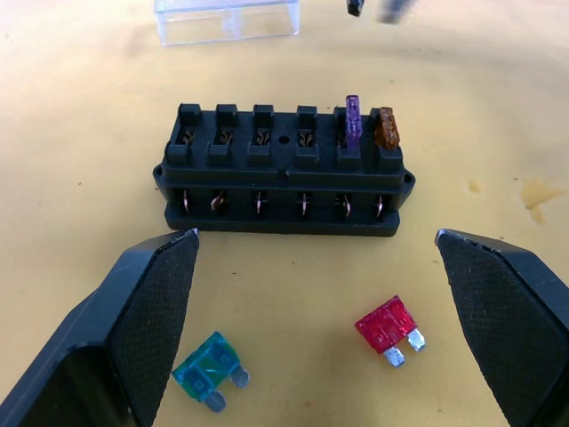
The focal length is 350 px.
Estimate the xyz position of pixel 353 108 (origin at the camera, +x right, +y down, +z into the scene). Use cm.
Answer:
(2.7, -3.9, 13.6)

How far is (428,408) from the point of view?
0.107 m

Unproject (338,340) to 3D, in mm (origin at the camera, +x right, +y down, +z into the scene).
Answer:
(19, 45, 121)

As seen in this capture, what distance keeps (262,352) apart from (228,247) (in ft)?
0.149

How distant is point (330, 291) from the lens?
0.437ft

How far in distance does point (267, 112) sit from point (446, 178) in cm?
9.0

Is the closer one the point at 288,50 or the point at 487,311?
the point at 487,311

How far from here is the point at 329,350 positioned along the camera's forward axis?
0.392 ft

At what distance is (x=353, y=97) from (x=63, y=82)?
0.183 metres

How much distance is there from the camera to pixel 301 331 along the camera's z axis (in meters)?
0.124

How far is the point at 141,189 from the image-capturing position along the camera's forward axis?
0.546 feet

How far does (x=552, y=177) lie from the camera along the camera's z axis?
0.164 metres

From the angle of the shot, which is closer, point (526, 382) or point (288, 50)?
point (526, 382)

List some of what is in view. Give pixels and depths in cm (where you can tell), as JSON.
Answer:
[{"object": "black fuse box", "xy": [280, 173], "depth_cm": 13.7}, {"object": "clear cover", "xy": [227, 20]}, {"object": "teal fuse", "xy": [209, 368], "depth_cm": 11.3}, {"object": "red fuse", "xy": [388, 326], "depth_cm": 12.1}, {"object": "amber fuse", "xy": [387, 129], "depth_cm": 13.5}, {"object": "purple fuse", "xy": [353, 118], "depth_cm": 13.5}]

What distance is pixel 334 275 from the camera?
138 millimetres

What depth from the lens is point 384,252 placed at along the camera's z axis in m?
0.143

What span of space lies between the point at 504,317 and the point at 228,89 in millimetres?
184

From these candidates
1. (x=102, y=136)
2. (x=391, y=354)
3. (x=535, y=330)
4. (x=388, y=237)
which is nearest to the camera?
(x=535, y=330)
